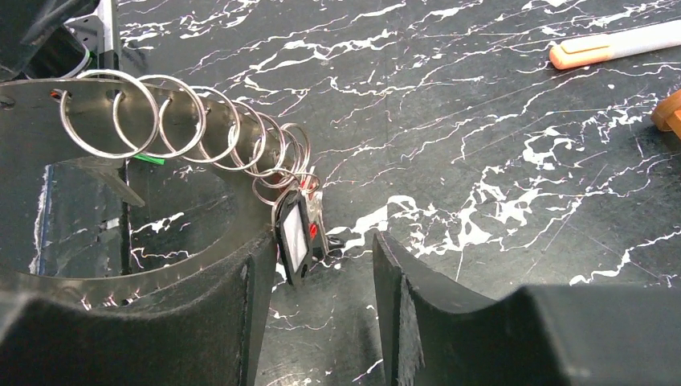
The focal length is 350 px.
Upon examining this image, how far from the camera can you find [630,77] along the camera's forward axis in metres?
0.291

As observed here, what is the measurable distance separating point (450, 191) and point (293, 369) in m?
0.162

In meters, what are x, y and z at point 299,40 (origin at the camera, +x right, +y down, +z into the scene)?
(-0.044, -0.165, 0.367)

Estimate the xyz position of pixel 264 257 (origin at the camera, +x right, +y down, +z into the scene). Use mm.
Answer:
(-27, 21, 121)

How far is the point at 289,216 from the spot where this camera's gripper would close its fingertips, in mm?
18

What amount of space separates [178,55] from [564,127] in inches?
15.14

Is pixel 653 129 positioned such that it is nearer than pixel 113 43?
Yes

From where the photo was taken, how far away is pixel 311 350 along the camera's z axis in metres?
0.217

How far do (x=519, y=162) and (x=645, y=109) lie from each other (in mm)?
115

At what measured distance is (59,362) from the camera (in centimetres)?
3.7

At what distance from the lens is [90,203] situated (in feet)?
0.975

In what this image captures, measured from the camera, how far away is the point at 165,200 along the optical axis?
11.26 inches

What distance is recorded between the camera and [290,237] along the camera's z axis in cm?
15.6

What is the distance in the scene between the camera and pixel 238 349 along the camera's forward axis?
88 millimetres

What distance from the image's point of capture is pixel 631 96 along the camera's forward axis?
28.1 centimetres

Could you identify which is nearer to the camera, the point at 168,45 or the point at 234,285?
the point at 234,285

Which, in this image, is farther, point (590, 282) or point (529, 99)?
point (529, 99)

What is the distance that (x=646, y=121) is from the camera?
269 mm

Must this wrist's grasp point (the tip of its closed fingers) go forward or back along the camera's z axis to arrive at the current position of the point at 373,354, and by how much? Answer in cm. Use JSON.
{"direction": "forward", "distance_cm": 6.2}

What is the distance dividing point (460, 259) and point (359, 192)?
0.087 m

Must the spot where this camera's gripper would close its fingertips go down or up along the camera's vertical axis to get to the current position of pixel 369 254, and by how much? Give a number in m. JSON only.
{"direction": "down", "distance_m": 0.023}

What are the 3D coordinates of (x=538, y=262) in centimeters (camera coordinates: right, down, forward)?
(12.9, 4.3, 22.6)

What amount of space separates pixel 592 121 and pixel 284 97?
0.856ft

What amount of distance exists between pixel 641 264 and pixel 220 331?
259 millimetres

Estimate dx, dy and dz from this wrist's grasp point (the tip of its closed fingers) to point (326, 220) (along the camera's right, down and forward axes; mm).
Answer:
(-3, 0, 110)

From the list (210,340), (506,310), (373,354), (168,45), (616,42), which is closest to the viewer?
(506,310)

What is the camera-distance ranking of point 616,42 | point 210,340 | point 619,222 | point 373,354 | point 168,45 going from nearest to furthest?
point 210,340 < point 373,354 < point 619,222 < point 616,42 < point 168,45
